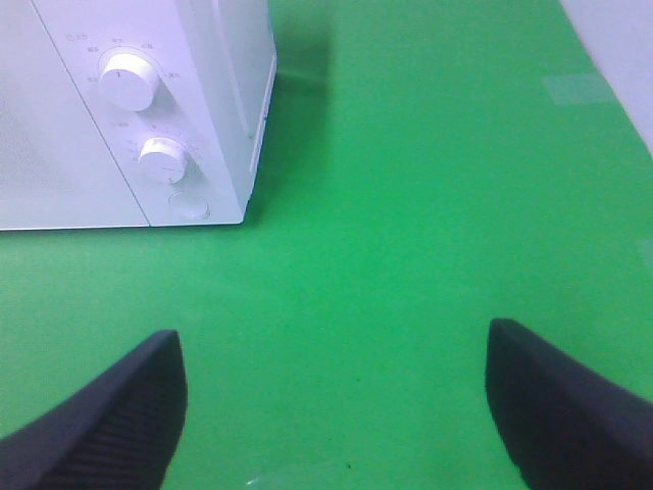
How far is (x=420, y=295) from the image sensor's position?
438mm

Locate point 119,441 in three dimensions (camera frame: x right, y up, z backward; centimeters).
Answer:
(-3.9, -4.1, -9.8)

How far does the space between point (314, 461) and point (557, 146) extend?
16.15 inches

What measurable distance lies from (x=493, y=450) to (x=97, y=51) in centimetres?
38.3

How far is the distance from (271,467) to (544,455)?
0.968ft

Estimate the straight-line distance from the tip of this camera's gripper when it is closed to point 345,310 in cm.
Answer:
31.3

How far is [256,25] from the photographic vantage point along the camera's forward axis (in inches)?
20.47

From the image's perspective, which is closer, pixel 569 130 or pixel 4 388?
pixel 4 388

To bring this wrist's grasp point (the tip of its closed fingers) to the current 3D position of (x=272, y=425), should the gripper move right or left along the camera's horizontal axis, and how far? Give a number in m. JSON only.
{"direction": "left", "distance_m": 0.040}

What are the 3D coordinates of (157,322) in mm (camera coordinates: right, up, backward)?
(-142, -79, -428)

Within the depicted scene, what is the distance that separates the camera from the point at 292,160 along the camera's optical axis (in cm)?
55.1

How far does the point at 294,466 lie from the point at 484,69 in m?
0.517

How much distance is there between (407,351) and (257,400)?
0.400ft

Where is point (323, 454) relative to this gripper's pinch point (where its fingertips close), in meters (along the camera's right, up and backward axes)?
(-0.003, -0.127, -0.237)

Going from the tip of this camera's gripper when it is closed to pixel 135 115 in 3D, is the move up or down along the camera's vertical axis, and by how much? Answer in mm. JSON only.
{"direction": "up", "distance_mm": 115}

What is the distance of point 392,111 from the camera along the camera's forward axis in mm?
600

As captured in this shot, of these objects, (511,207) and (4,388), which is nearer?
(4,388)

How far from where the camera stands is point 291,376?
0.394 metres

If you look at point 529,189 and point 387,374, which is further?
point 529,189

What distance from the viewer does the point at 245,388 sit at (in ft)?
1.278

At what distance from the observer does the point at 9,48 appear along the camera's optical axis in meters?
0.349

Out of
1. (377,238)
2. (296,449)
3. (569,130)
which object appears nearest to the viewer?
(296,449)

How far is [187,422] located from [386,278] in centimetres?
19.7

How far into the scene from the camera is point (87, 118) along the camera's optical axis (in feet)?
1.283

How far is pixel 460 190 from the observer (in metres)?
0.516

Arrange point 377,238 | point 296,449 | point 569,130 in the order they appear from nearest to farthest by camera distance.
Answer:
point 296,449 → point 377,238 → point 569,130

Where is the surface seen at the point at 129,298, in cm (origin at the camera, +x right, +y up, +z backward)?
(-17.2, -6.2, -44.4)
